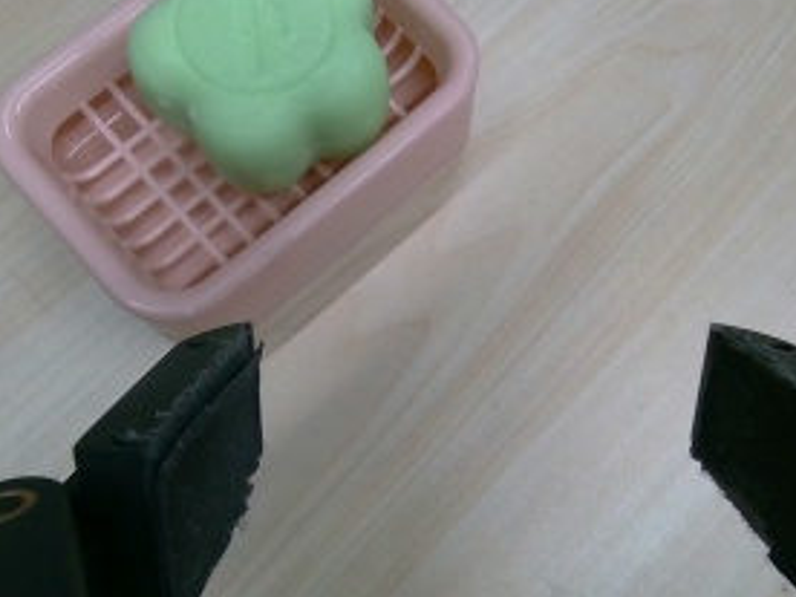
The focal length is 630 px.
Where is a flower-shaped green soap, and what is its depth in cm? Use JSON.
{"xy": [255, 67], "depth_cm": 14.9}
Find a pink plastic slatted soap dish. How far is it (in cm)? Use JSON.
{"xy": [416, 136], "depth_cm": 17.0}
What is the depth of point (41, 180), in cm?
16.1
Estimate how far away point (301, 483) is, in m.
0.182
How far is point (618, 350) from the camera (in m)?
0.194
